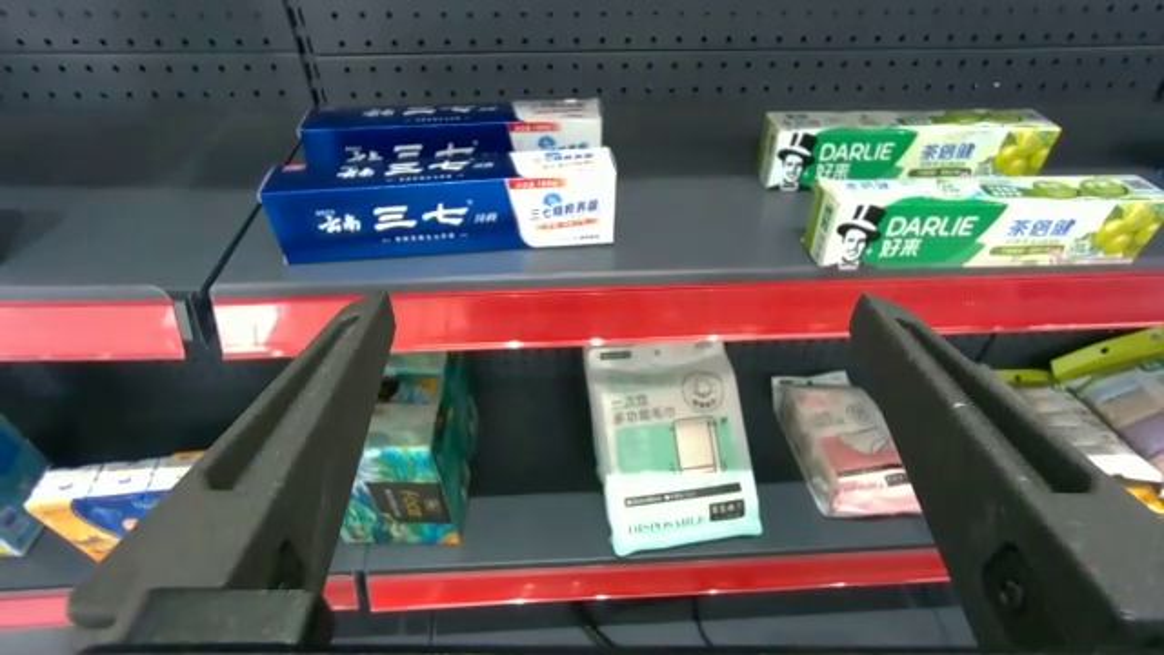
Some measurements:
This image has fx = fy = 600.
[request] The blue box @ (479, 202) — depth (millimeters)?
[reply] 394
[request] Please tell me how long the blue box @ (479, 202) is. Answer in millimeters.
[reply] 226
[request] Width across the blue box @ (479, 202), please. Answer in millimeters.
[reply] 63
